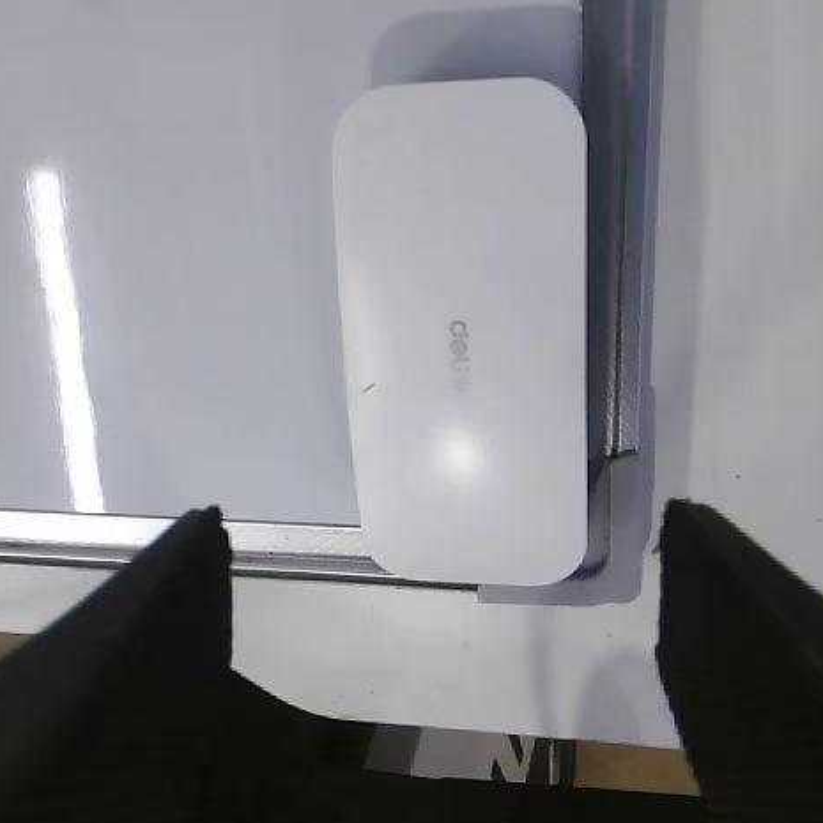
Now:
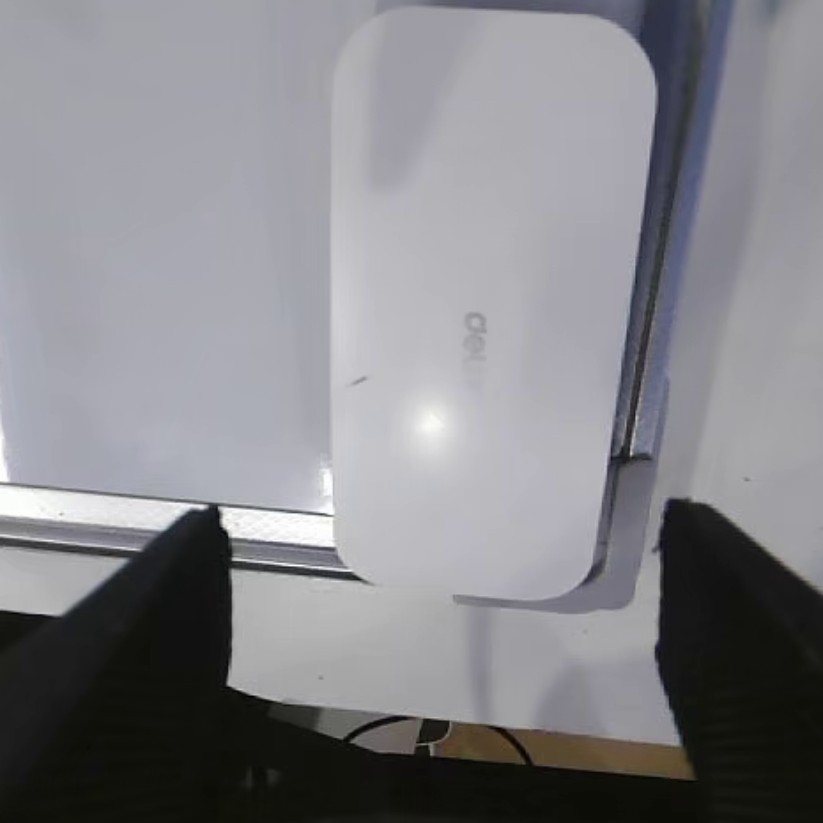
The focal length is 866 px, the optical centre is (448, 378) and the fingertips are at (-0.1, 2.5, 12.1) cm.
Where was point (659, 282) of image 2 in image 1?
[622, 296]
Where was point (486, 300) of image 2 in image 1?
[464, 310]
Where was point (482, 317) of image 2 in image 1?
[463, 324]
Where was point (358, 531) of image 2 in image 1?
[383, 531]
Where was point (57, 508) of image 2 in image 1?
[137, 534]
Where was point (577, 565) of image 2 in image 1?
[572, 545]
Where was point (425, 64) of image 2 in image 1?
[401, 127]
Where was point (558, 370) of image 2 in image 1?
[531, 365]
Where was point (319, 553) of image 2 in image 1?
[358, 562]
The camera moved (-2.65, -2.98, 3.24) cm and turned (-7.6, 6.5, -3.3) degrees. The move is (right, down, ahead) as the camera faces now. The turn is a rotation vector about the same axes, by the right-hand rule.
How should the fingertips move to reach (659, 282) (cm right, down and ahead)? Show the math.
Match in image 1: (622, 296)
Lens distortion: small
With the camera's turn undone = (622, 296) rotated by (7.6, -6.5, 3.3) degrees = (532, 188)
Disparity in x = 532 - 659 = -127 px
Pixels from centre = 532 - 448 = 84 px
Depth = (focal length · move right - pixels from centre · move ahead) / disparity = (866 · (-2.65) - 84 · 3.24) / (-127) = (-2294.9 - 272.16) / (-127) = -2567.06 / (-127) = 20.2 cm
Right of the camera = (x - centre x) · depth / focal length = (659 - 448) · 20.2 / 866 = 4.9 cm
Down from the camera = (y - centre y) · depth / focal length = (282 - 378) · 20.2 / 866 = -2.2 cm
From the fingertips = (right, down, depth) - fingertips = (4.9, -2.2, 20.2) - (-0.1, 2.5, 12.1) = (5.0, -4.7, 8.1) cm
Between the fingers? no
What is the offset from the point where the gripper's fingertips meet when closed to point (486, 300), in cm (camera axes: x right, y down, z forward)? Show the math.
Match in image 1: (464, 310)
Lens distortion: small
With the camera's turn undone = (464, 310) rotated by (7.6, -6.5, 3.3) degrees = (372, 190)
Disparity in x = 372 - 486 = -114 px
Pixels from centre = 372 - 448 = -76 px
Depth = (focal length · move right - pixels from centre · move ahead) / disparity = (866 · (-2.65) - (-76) · 3.24) / (-114) = (-2294.9 - (-246.24)) / (-114) = -2048.66 / (-114) = 18.0 cm
Right of the camera = (x - centre x) · depth / focal length = (486 - 448) · 18.0 / 866 = 0.8 cm
Down from the camera = (y - centre y) · depth / focal length = (300 - 378) · 18.0 / 866 = -1.6 cm
From the fingertips = (right, down, depth) - fingertips = (0.8, -1.6, 18.0) - (-0.1, 2.5, 12.1) = (0.9, -4.1, 5.9) cm
Between the fingers? no
